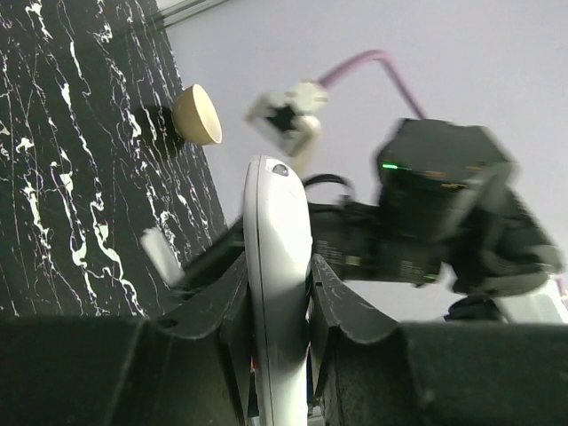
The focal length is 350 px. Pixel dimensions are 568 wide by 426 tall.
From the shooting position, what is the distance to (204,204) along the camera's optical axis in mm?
670

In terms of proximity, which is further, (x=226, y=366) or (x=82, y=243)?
(x=82, y=243)

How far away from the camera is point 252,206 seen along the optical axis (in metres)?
0.098

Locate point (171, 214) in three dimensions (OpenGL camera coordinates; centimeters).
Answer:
(-17.4, 0.3, -52.9)

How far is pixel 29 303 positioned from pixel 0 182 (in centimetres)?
9.8

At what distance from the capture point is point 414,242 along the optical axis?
22.6 cm

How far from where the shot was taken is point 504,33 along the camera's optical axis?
715 mm

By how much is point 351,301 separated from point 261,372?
40mm

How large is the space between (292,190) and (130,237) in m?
0.361

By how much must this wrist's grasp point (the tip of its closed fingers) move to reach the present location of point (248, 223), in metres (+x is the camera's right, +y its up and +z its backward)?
(-0.009, 0.017, 0.050)

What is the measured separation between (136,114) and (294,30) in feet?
1.486

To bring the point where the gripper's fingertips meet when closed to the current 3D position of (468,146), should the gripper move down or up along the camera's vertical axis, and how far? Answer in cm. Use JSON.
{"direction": "up", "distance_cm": 5.8}

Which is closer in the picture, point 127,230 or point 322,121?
point 127,230

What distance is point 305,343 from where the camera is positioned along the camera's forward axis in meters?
0.110

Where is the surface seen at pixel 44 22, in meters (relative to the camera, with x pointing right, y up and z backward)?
(-0.265, 0.214, -0.378)

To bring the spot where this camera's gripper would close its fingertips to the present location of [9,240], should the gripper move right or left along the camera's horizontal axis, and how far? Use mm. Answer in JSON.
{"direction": "left", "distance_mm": 210}

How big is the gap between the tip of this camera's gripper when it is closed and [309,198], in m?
0.649

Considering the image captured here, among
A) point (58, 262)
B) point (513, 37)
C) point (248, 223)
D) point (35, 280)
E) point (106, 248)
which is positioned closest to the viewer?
point (248, 223)

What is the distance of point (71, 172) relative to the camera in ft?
1.144

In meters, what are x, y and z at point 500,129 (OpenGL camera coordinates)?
(0.455, 0.185, -0.725)

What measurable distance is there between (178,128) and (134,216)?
0.260 metres

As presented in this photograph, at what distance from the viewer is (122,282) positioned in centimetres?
37.5

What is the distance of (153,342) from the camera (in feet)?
0.119

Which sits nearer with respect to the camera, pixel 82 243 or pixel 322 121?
pixel 82 243

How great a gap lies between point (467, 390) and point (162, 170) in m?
0.561

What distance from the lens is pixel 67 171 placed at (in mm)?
344

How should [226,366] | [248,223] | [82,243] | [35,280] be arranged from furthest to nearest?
[82,243], [35,280], [248,223], [226,366]
